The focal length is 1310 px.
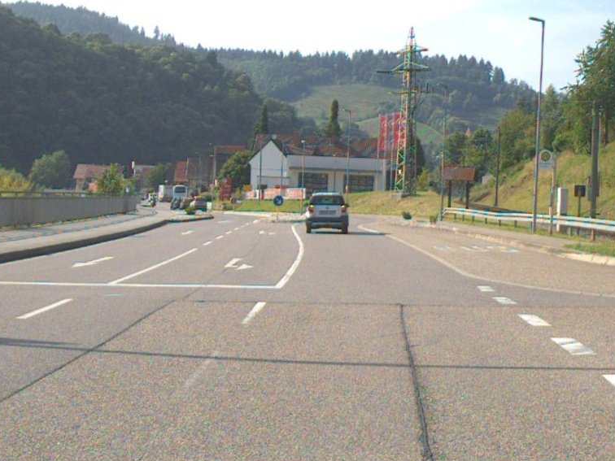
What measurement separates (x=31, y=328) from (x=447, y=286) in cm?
968

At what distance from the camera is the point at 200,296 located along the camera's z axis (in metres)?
19.6

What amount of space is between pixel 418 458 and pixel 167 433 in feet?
5.65

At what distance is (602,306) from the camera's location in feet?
60.9

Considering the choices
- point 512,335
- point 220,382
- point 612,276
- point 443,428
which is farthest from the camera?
point 612,276

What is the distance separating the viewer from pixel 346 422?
904cm

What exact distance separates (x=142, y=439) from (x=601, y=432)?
2.99 m

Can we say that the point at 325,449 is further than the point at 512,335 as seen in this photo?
No

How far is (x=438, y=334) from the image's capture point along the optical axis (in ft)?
47.8

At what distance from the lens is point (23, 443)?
8179 millimetres

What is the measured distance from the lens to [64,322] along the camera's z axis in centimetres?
1575

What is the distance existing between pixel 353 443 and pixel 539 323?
8.22m

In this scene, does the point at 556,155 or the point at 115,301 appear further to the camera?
the point at 556,155

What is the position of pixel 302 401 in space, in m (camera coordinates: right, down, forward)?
(-0.03, 1.22, 9.86)

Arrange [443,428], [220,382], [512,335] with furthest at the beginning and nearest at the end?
[512,335]
[220,382]
[443,428]

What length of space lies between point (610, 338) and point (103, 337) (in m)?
5.53

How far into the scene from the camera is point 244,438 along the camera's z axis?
844cm

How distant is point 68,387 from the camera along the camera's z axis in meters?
10.4

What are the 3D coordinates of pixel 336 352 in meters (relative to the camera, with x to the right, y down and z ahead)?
(0.29, 1.15, 13.04)

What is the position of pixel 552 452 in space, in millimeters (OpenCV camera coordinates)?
(1510, 1306, 8051)

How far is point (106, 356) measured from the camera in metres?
12.4

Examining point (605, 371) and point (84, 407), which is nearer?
point (84, 407)

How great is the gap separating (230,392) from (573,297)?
1107 cm
